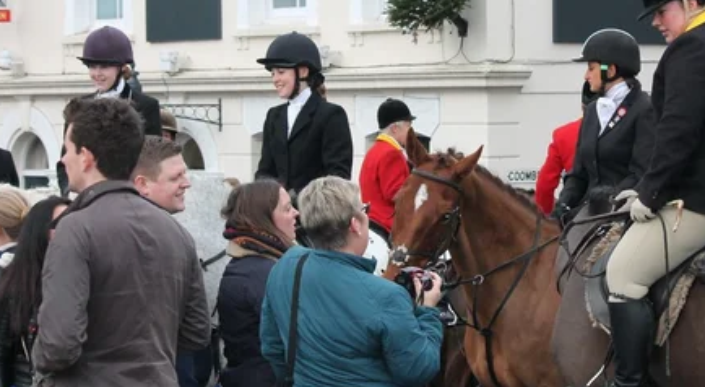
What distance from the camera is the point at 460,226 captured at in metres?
9.93

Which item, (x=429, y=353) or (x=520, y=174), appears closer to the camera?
(x=429, y=353)

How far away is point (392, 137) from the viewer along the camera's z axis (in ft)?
42.6

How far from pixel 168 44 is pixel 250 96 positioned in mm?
1765

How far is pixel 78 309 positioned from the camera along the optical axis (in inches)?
231

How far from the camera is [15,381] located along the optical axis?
24.1 feet

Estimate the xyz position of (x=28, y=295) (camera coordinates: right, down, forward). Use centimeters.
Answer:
(-127, 40, 682)

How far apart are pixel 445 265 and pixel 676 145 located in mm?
2450

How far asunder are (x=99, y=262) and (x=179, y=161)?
2064 mm

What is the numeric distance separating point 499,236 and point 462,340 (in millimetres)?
2107

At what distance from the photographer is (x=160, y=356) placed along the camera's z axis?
610 cm

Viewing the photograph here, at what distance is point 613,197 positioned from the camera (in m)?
9.16

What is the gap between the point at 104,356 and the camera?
5997 millimetres

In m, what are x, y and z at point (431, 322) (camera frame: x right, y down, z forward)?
(0.30, 0.50, 6.64)

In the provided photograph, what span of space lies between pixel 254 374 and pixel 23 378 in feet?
3.90

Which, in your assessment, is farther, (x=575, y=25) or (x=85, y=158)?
(x=575, y=25)

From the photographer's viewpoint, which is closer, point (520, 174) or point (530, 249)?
point (530, 249)

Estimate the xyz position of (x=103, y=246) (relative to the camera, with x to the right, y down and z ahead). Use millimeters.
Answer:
(-858, 182, 5974)

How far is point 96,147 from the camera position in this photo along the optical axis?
6127 mm

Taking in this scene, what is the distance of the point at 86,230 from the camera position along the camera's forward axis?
598 cm

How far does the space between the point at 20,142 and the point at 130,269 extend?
21863 mm

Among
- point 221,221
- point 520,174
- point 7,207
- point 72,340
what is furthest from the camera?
point 520,174

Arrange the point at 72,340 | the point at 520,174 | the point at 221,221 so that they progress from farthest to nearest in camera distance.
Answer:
the point at 520,174, the point at 221,221, the point at 72,340
